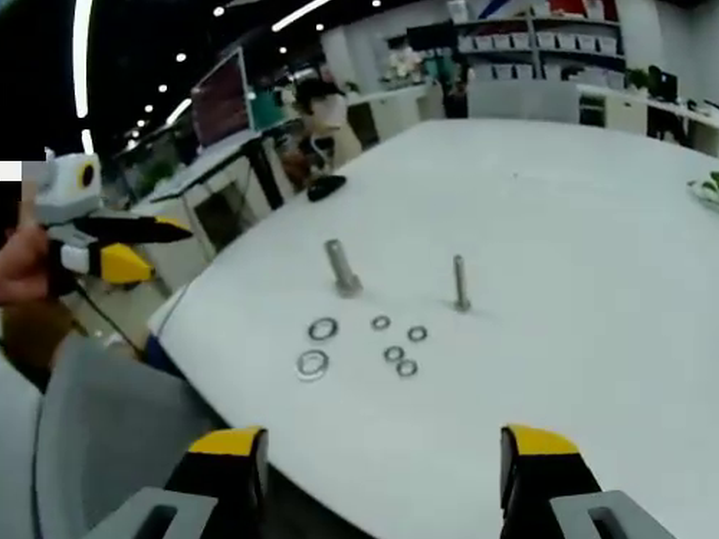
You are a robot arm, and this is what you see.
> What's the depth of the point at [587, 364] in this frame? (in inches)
The point at [587, 364] sits about 7.7 in away.
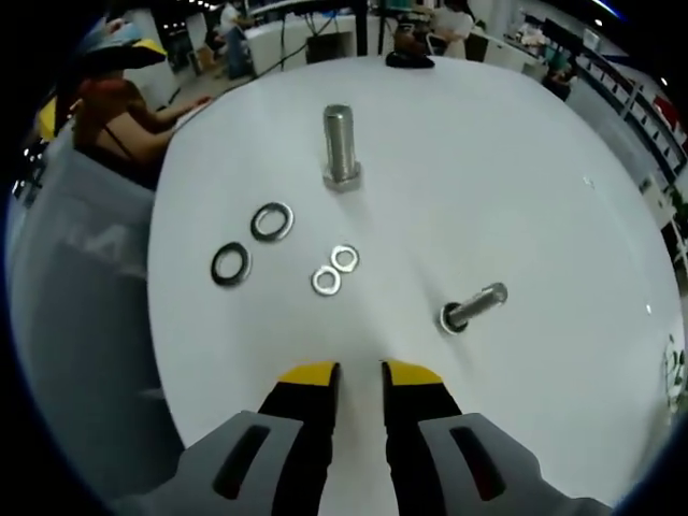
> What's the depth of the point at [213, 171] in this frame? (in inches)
The point at [213, 171] sits about 7.9 in away.
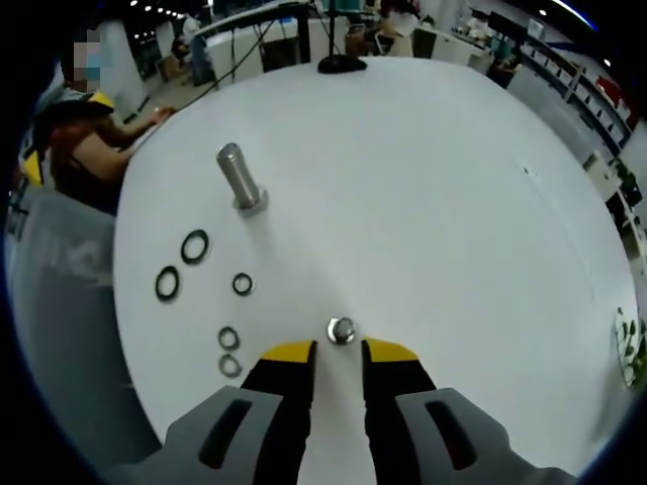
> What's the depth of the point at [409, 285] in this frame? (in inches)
The point at [409, 285] sits about 6.1 in away.
